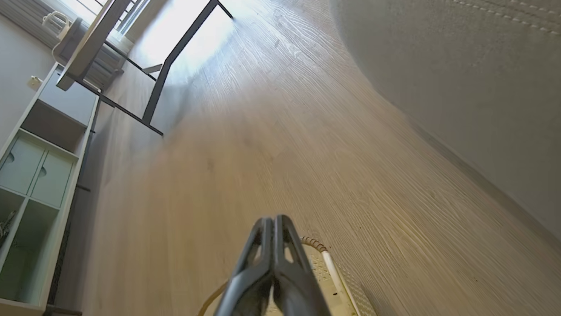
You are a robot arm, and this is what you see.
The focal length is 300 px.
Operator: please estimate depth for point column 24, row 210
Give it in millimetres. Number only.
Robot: 1321
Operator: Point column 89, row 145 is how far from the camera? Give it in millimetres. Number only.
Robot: 2405
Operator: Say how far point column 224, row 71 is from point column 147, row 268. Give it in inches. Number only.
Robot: 34.1
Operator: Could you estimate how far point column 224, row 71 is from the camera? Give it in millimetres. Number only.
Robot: 1345
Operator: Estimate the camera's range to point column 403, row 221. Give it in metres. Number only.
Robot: 0.515
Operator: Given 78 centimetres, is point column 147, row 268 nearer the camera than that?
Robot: No.
